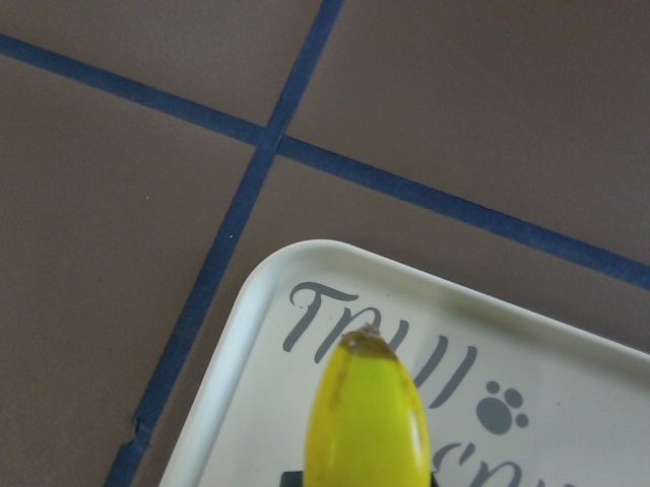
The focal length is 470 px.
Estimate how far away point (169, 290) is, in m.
0.201
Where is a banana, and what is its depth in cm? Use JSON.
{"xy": [367, 440], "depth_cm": 12.1}
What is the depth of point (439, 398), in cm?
18.5
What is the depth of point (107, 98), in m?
0.221
